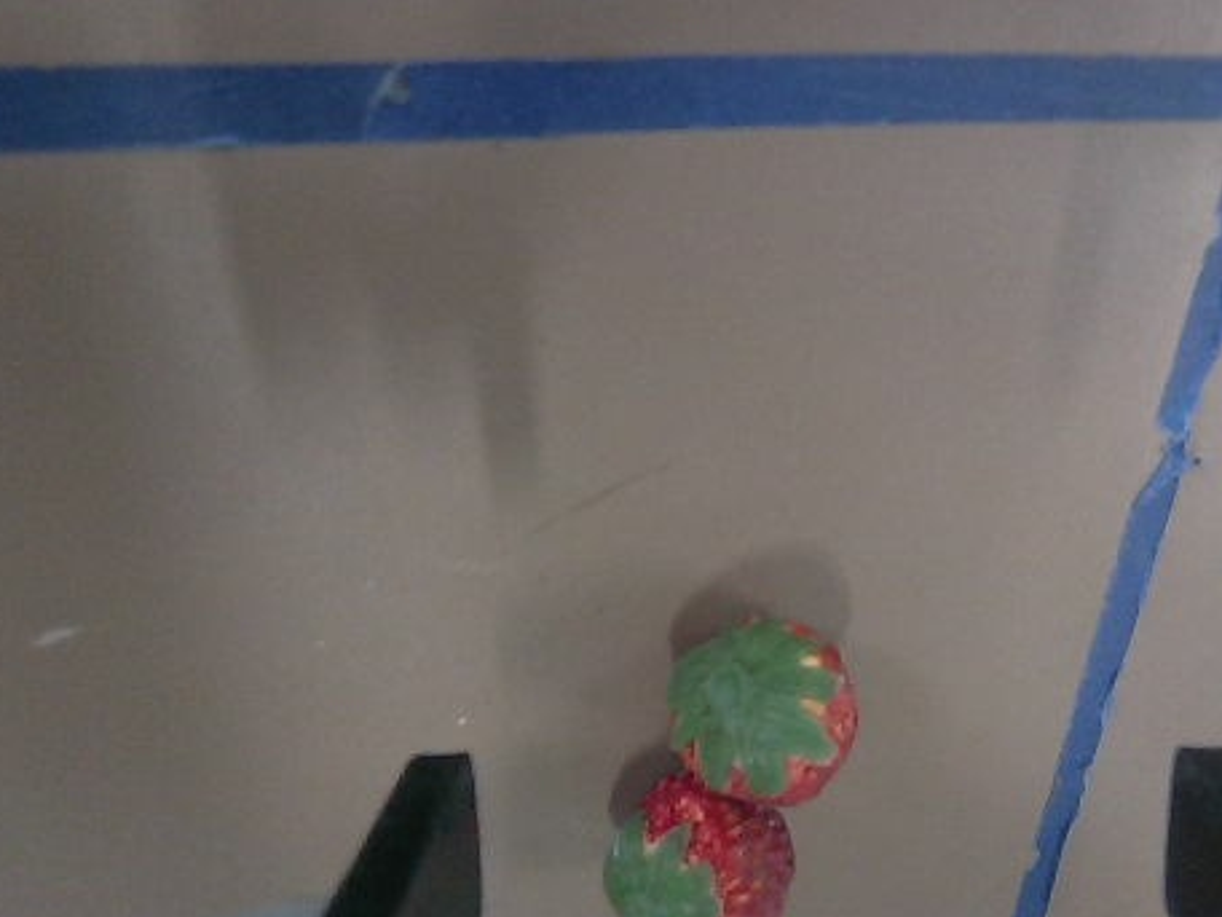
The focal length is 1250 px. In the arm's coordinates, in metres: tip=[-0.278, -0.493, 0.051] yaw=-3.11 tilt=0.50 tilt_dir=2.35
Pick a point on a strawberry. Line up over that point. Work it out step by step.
Strawberry: at (700, 864)
Spot straight below the gripper: (683, 548)
Error right in the picture ≈ -0.007 m
Error up in the picture ≈ -0.048 m
Picture right, in the arm's axes = (cos(yaw), sin(yaw)) = (cos(-3.11), sin(-3.11)) = (-1.000, -0.032)
Picture up, in the arm's axes = (-sin(yaw), cos(yaw)) = (0.032, -1.000)
Move = error right × picture right + error up × picture up = -0.007 × (-1.000, -0.032) + (-0.048) × (0.032, -1.000) = (0.005, 0.048) m
Target = tip + move = (-0.278, -0.493) + (0.005, 0.048) = (-0.273, -0.445) m
Length of the move = √(0.005² + 0.048²) = 0.048 m
Lined up to begin with (within 0.02 m)? 0.048 ≥ 0.02, so no
